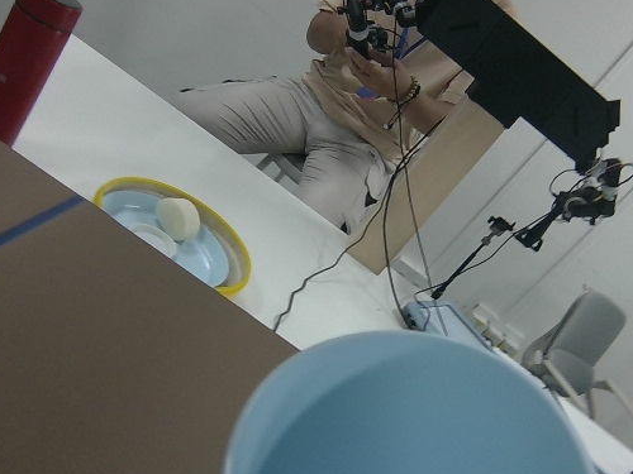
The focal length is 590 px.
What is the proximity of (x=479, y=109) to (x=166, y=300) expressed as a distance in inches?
30.38

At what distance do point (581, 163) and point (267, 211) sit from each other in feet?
2.037

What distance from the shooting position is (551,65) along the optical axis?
1058 mm

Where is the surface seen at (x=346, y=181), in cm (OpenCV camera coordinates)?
(7.5, -13.9, 146.7)

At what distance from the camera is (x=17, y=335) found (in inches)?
17.18

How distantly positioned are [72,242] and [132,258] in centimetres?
5.7

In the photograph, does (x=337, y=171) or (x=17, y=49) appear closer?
(x=17, y=49)

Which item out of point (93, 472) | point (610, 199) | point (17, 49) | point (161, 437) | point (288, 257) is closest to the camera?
point (93, 472)

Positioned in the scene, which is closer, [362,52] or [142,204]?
[142,204]

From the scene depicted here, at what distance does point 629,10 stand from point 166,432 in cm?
233.9

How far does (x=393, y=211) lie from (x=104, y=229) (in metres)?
0.709

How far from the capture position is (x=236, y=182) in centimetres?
117.1

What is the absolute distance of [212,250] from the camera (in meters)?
0.833

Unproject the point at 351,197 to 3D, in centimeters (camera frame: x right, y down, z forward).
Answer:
(8.6, -9.7, 145.0)

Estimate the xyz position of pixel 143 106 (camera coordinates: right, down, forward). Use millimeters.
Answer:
(-342, -258, 1197)

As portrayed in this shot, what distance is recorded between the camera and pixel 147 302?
54.9 cm

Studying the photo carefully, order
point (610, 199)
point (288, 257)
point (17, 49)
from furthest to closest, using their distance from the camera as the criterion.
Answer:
1. point (610, 199)
2. point (288, 257)
3. point (17, 49)

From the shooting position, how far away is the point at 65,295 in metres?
0.497

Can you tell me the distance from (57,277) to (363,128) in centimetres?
115.8

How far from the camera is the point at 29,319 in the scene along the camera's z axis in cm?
45.5

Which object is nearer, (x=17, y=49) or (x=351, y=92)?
(x=17, y=49)

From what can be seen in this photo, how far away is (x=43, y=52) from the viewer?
0.698m

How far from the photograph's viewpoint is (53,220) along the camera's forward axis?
22.17 inches
